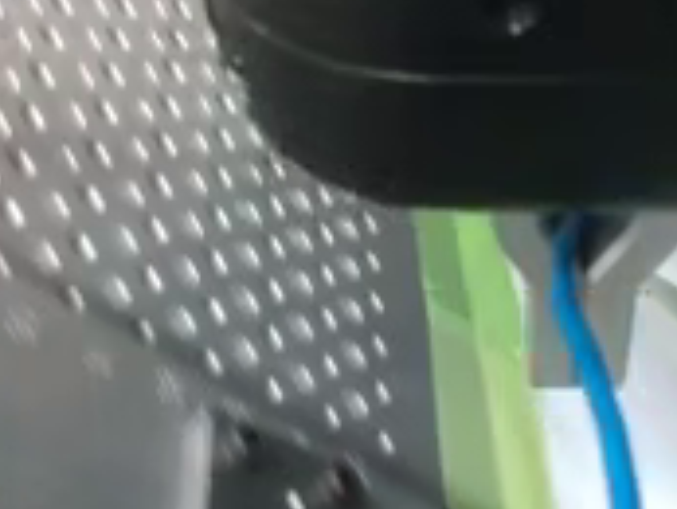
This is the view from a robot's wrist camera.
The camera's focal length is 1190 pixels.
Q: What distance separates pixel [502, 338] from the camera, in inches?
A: 17.4 inches
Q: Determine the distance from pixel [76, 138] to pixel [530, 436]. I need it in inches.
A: 7.1 inches
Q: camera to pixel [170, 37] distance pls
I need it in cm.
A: 42.5 centimetres
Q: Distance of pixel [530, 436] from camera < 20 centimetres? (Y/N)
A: N
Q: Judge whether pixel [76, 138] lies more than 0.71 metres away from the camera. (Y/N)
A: N
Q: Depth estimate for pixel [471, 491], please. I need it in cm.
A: 36.9 centimetres
